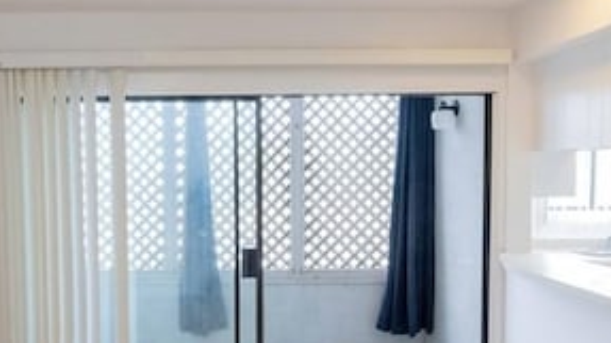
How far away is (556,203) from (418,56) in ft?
4.58

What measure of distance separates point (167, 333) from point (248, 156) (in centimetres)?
116

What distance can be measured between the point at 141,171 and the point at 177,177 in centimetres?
22

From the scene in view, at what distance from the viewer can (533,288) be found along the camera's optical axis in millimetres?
3506

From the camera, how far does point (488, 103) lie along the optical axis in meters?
3.89

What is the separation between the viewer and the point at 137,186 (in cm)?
363

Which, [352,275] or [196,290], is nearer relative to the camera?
[196,290]

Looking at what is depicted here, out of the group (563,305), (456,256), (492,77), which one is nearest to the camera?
(563,305)

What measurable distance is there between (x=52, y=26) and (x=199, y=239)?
1.48 metres

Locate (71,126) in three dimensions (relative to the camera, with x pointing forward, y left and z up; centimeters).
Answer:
(343, 132, 25)

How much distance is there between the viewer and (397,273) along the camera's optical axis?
16.5 feet

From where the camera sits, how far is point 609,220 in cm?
418

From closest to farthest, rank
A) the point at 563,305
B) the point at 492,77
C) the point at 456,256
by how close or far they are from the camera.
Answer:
the point at 563,305
the point at 492,77
the point at 456,256

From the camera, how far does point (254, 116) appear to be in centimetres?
371

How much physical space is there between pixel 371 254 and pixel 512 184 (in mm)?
1649

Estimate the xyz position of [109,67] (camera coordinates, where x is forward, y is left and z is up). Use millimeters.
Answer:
(3436, 1096, 577)

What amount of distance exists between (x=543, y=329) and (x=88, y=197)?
8.24ft

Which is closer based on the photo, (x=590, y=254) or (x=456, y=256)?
(x=590, y=254)

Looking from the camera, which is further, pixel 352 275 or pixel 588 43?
pixel 352 275

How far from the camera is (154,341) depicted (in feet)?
12.0

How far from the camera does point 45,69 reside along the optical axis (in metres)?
3.40

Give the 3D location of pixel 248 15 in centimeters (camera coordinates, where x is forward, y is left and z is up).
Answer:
(360, 34, 87)

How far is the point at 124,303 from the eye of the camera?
3.47 metres
